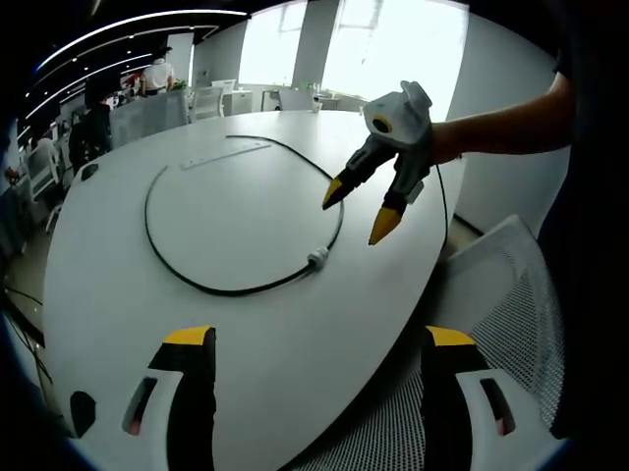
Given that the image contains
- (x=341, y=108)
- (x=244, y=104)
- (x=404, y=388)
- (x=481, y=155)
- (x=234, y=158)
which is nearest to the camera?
(x=404, y=388)

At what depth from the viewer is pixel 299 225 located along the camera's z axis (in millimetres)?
343

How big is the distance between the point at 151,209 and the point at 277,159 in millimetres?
351

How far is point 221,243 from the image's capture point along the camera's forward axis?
283mm

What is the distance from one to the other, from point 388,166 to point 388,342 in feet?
1.959

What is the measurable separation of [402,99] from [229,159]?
0.471 m

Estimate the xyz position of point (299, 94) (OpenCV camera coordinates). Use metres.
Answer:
(-0.153, -1.176, 1.406)

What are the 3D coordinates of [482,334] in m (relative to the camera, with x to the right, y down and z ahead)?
(0.189, 0.111, 0.164)

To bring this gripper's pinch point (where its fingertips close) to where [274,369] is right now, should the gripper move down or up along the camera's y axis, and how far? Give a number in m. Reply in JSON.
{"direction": "down", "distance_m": 0.072}

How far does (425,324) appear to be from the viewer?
0.830ft

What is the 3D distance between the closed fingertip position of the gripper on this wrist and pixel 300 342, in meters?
0.103

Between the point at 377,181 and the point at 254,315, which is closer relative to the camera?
the point at 254,315

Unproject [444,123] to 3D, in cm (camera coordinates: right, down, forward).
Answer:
(18.1, -16.5, 22.4)

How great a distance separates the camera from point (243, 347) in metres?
0.184

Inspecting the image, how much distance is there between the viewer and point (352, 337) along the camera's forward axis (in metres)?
0.215

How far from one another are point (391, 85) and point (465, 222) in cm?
199.8

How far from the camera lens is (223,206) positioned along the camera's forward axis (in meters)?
0.348

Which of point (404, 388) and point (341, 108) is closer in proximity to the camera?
point (404, 388)

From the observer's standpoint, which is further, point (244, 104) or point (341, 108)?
point (244, 104)

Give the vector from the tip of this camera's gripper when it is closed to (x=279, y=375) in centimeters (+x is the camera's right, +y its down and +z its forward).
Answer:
(-4.1, 7.7, 5.5)

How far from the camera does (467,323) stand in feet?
0.683

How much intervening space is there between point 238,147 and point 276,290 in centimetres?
52.5

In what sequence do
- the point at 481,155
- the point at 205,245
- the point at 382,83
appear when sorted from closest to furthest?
the point at 205,245 < the point at 481,155 < the point at 382,83

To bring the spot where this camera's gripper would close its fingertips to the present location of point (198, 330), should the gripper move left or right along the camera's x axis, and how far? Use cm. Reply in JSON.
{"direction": "left", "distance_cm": 6.7}

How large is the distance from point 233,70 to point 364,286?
19.115ft

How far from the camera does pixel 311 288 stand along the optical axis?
25.6 centimetres

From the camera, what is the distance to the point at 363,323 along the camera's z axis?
23.0cm
